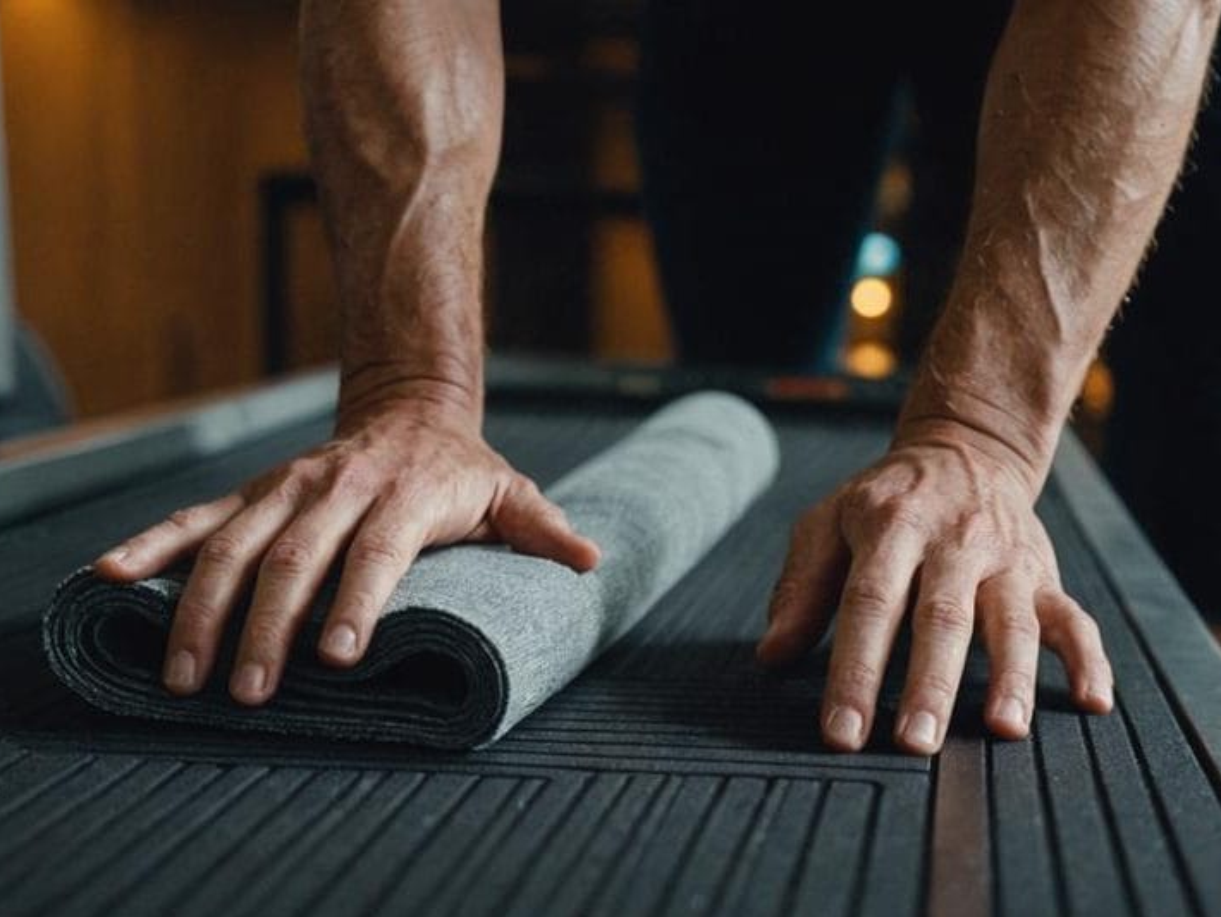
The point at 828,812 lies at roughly 96 cm from the camera.
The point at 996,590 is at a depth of 109 cm.
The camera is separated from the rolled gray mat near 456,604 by 104 cm.
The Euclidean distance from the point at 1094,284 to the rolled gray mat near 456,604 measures 40 cm.
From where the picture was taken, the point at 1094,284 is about 122 cm away.
